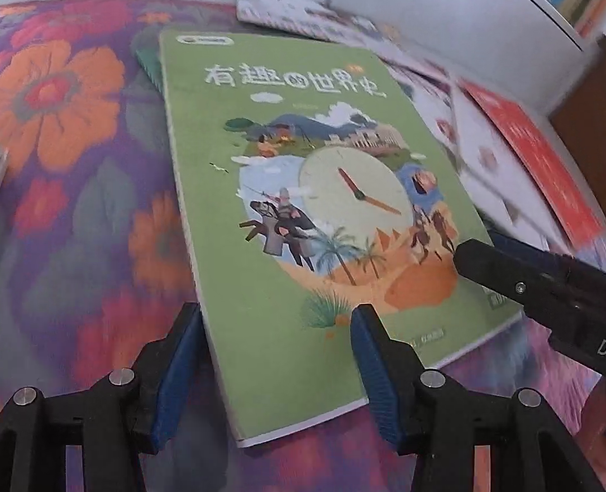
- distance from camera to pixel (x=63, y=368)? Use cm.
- 9.0 cm
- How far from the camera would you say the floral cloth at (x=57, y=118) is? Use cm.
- 13.4 cm
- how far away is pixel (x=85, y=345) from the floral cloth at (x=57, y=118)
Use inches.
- 4.7 in
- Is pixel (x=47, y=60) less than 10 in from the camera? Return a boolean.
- true
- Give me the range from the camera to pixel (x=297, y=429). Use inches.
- 4.2 in
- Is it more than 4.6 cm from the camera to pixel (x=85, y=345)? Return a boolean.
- true
